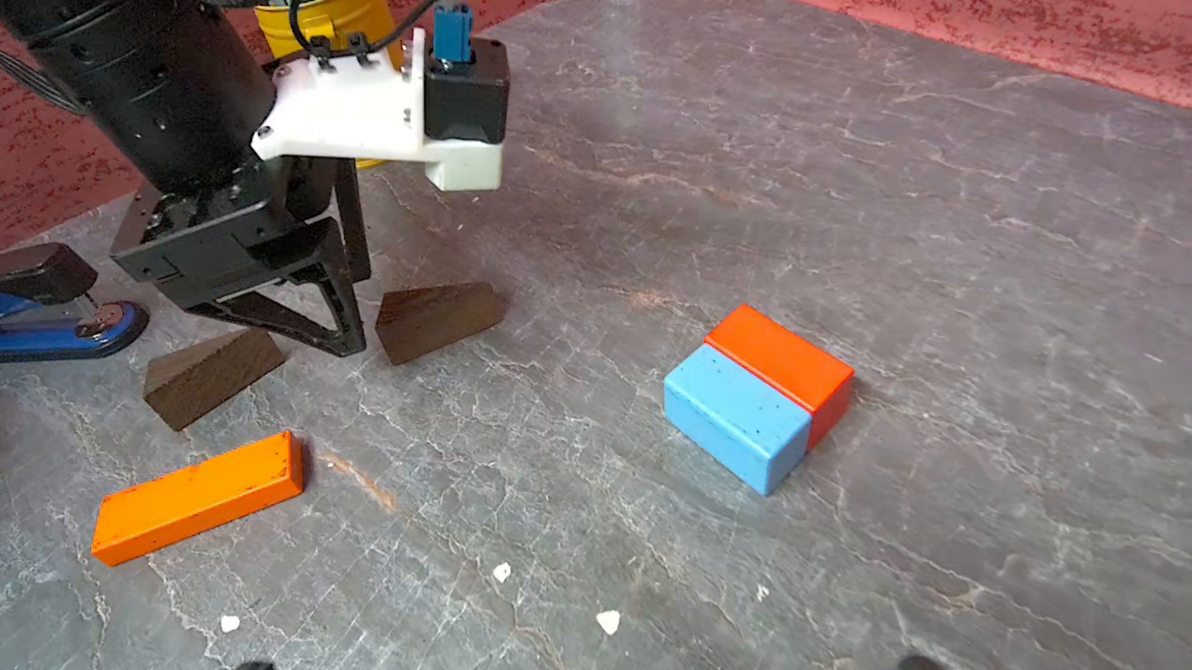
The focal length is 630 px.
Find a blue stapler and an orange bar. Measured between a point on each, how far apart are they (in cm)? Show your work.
Blue stapler: pixel (12, 307), depth ≈ 37.4 cm
Orange bar: pixel (162, 511), depth ≈ 28.9 cm
Difference in the image plane ≈ 17.1 cm
Depth difference = 37.4 - 28.9 = 8.5 cm
Total distance = sqrt(difference in the image plane^2 + depth difference^2) = sqrt(17.1^2 + 8.5^2) = 19.1 cm
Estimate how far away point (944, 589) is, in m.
0.234
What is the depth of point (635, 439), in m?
0.296
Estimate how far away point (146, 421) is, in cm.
34.8
